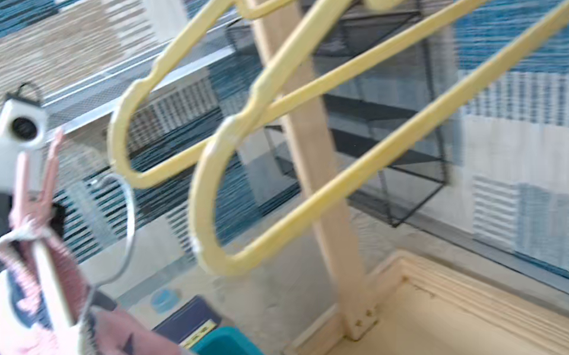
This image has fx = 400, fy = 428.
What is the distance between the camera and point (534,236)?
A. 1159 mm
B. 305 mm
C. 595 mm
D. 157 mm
C

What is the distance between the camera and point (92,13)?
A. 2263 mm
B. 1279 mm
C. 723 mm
C

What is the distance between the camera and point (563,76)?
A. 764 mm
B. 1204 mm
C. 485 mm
C

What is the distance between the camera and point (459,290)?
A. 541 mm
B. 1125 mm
A

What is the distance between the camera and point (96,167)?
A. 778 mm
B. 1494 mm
A

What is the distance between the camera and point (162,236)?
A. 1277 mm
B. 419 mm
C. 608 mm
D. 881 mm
D

